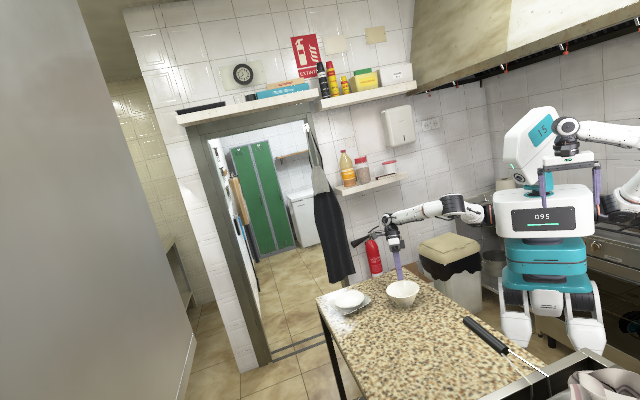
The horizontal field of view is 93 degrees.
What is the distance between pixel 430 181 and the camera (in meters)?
2.624

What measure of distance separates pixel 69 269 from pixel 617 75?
99.40 inches

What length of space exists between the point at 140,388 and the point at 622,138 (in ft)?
4.282

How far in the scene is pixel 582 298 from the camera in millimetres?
1341

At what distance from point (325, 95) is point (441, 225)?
5.014 ft

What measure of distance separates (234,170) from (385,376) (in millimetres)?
4503

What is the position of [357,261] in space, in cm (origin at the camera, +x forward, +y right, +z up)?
(255.4, 31.4, -51.5)

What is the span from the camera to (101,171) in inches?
7.73

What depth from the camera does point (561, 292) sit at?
1.334 meters

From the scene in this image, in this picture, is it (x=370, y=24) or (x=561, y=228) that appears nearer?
(x=561, y=228)

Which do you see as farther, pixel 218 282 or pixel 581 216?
pixel 218 282

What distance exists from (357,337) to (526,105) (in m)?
2.217

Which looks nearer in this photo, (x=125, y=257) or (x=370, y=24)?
(x=125, y=257)

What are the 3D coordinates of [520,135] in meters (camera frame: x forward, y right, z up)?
(1.145, 0.753, 0.242)

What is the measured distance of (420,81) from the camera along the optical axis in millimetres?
2271

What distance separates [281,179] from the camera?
523.0 centimetres

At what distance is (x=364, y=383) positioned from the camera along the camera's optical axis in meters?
0.925

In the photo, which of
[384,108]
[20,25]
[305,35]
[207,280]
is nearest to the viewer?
[20,25]

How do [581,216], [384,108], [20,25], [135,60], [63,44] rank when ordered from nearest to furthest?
[20,25]
[63,44]
[581,216]
[384,108]
[135,60]

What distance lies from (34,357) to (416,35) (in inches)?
106.95

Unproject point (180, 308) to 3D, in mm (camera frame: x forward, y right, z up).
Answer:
(275, -126, -98)

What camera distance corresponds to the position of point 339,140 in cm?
236.8

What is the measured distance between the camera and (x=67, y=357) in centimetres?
12.2
